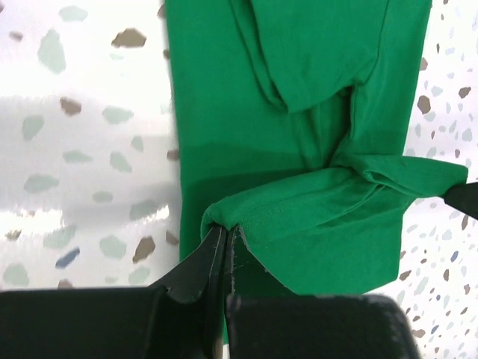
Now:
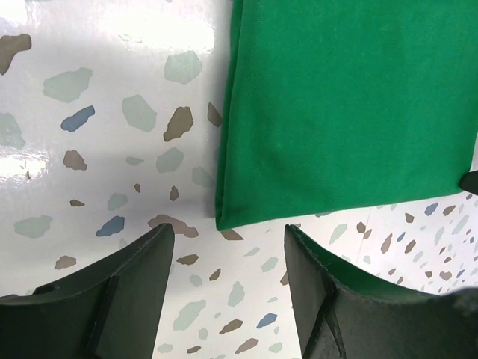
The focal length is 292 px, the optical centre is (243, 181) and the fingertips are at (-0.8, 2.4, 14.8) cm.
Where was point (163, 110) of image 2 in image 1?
[131, 242]
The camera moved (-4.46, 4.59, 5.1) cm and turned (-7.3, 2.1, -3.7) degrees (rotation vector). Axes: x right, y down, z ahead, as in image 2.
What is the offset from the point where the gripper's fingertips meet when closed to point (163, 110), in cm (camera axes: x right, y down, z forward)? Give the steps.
Match in image 1: (131, 242)
Lens distortion: small
Without the rotation = (131, 242) rotated by (7.3, -2.1, 3.7) degrees = (118, 197)
Shift in y = 197 - 110 = 87 px
Pixels from centre = 197 - 181 = 16 px
Depth = (focal length * move down - pixels from centre * move ahead) / shift = (292 * 4.59 - 16 * 5.1) / 87 = (1340.28 - 81.6) / 87 = 1258.68 / 87 = 14.5 cm
Right of the camera = (x - centre x) * depth / focal length = (163 - 243) * 14.5 / 292 = -4.0 cm
Down from the camera = (y - centre y) * depth / focal length = (110 - 181) * 14.5 / 292 = -3.5 cm
From the fingertips = (right, down, depth) - fingertips = (-4.0, -3.5, 14.5) - (-0.8, 2.4, 14.8) = (-3.2, -5.9, -0.3) cm
Would closing now pinch that exact spot? no
